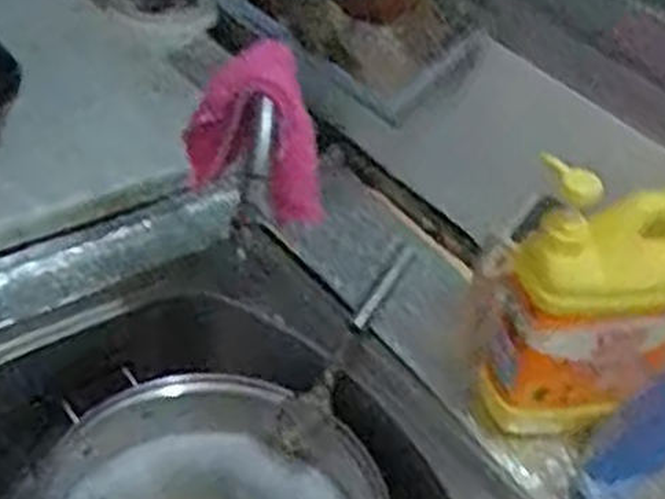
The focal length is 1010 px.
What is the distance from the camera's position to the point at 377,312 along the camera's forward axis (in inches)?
36.63

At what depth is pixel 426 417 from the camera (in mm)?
914

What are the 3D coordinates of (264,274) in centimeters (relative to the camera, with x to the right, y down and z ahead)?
(-6.4, 2.3, 94.8)

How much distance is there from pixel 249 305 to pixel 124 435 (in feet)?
0.537

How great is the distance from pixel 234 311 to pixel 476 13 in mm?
358

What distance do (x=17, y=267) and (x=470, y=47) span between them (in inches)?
18.09

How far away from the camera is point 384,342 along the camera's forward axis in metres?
0.923

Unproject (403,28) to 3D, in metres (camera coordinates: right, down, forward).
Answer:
(0.066, -0.208, 0.949)

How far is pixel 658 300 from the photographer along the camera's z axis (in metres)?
0.775

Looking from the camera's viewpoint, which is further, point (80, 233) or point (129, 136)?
point (129, 136)

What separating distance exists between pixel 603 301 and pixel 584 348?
0.047 metres

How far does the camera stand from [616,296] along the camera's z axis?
764 mm

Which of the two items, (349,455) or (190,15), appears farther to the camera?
(190,15)

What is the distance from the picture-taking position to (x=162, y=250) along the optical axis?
3.173 ft

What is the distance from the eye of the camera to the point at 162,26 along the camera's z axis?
1.168m

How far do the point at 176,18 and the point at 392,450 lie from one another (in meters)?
0.561

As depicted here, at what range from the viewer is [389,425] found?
3.024 feet

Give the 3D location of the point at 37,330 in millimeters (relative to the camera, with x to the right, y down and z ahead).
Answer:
(-263, 72, 894)

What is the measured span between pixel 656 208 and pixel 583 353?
128mm

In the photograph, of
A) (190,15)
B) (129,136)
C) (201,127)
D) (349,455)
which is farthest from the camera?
(129,136)

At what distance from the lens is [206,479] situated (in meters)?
0.913

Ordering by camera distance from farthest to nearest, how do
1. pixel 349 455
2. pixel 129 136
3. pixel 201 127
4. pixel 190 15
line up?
pixel 129 136, pixel 190 15, pixel 349 455, pixel 201 127

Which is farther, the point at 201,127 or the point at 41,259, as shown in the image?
the point at 41,259
